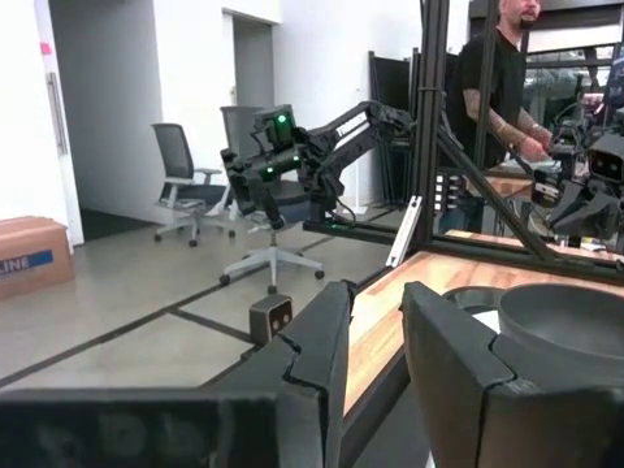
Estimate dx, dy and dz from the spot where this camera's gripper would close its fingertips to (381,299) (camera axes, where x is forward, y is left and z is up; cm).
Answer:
(51.0, -8.4, -7.8)

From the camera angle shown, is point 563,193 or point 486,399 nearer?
point 486,399

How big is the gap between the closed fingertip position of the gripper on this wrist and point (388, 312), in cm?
48.2

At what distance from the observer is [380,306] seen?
1.962 feet

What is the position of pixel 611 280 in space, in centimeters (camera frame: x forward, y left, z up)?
(62.8, -47.4, -7.3)

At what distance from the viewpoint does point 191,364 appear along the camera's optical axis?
73.97 inches

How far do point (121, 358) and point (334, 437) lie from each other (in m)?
2.137

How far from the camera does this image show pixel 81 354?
6.630 feet

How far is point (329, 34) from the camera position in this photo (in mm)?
3963

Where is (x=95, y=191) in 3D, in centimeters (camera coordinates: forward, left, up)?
(434.5, 213.3, 41.9)

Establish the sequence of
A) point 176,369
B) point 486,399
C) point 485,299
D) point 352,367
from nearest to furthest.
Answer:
point 486,399
point 352,367
point 485,299
point 176,369

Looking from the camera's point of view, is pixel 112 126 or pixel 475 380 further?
pixel 112 126

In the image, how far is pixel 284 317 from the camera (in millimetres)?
490

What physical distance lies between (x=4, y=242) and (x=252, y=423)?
3.262m

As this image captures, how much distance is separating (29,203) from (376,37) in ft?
10.417

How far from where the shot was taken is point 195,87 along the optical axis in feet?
12.315

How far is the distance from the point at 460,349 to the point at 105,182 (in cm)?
465.4

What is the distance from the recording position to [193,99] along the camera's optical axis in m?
3.760

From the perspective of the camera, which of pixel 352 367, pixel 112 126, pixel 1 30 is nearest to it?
pixel 352 367

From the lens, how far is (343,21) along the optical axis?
3.874m

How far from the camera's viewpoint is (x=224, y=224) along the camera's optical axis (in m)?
4.024

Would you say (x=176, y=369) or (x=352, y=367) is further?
(x=176, y=369)

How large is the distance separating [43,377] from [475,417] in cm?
220.4

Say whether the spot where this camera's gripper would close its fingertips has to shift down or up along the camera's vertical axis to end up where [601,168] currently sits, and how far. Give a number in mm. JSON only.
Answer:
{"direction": "up", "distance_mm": 102}

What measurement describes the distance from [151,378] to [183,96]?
8.647ft

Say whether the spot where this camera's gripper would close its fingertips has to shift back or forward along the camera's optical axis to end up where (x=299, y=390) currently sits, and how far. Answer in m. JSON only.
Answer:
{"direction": "back", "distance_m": 0.052}

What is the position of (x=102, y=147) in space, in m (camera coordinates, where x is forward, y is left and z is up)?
(4.110, 1.959, 0.811)
